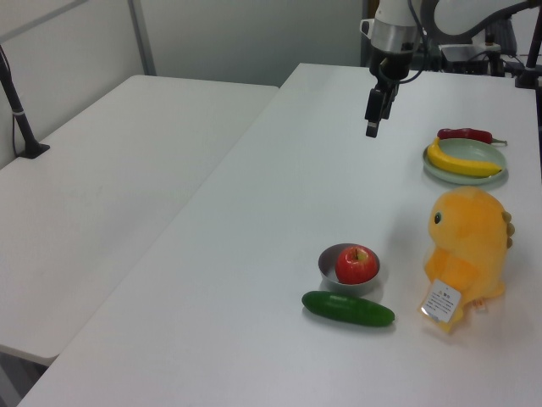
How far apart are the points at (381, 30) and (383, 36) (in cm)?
1.2
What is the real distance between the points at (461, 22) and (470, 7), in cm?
2.4
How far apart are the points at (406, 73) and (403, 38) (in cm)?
7.6
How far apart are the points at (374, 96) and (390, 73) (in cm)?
5.1
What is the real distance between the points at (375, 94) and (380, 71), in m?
0.05
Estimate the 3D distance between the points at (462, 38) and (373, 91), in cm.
19.3
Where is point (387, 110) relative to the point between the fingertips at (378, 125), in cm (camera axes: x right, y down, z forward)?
2.4, -3.5, 1.9
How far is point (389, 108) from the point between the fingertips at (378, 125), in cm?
5.0
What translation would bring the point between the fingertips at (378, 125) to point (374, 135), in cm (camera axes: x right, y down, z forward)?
-1.5, 2.5, -4.1
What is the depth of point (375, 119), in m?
0.98
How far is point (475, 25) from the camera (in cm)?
79.5
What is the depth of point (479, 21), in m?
0.79
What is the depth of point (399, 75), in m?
0.97
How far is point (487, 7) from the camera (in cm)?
77.9
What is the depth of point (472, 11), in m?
0.78
